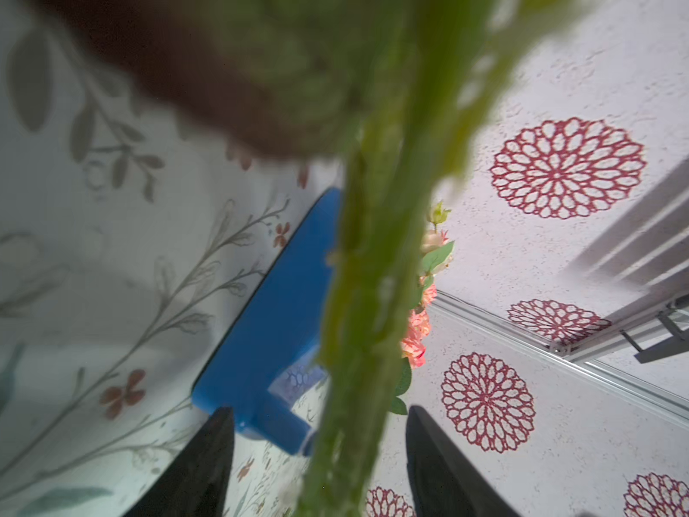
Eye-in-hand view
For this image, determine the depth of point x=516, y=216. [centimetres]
51.8 centimetres.
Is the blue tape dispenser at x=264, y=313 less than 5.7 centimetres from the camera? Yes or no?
No.
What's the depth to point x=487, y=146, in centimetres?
44.4 centimetres.
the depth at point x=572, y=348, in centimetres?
70.0 centimetres.
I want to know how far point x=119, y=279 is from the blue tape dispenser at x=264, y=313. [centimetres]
5.6 centimetres.
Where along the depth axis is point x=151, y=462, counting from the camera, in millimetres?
90 millimetres.
